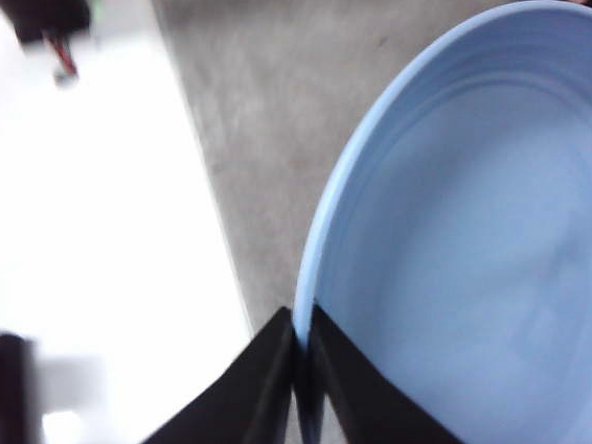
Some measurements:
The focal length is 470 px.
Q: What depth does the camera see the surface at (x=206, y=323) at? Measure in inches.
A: 10.6 in
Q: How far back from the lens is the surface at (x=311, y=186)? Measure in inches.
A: 11.8 in
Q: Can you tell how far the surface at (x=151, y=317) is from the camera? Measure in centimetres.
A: 27.4 cm
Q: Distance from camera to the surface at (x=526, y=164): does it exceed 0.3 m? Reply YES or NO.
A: NO
